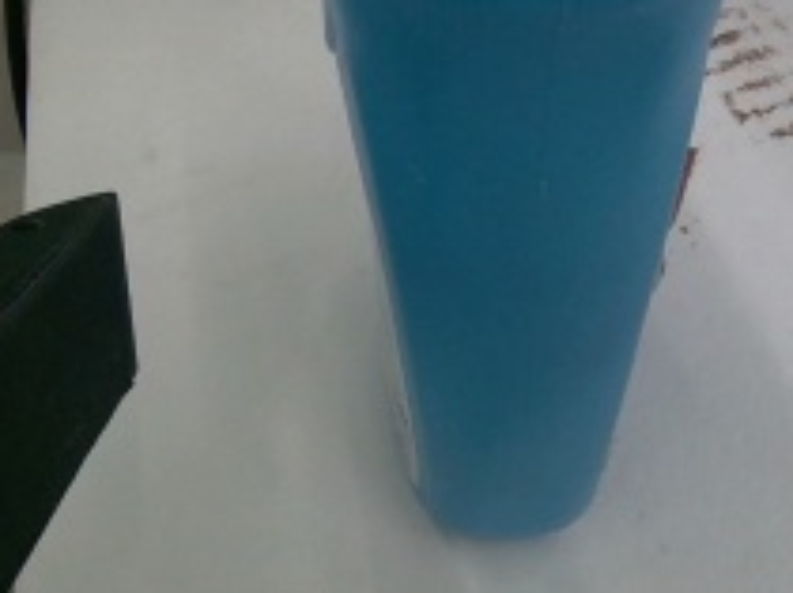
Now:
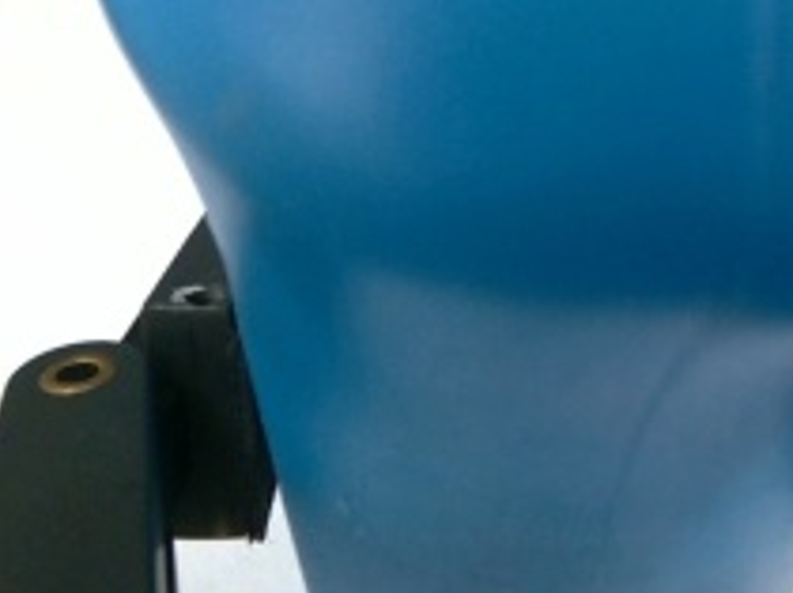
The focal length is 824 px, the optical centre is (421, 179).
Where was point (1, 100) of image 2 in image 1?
out of view
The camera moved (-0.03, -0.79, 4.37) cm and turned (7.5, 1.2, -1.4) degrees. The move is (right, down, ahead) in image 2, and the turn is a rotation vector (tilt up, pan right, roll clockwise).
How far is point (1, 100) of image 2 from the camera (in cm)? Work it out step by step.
Same point in image 1: out of view, so can't triangulate
Depth ~ 28.5 cm
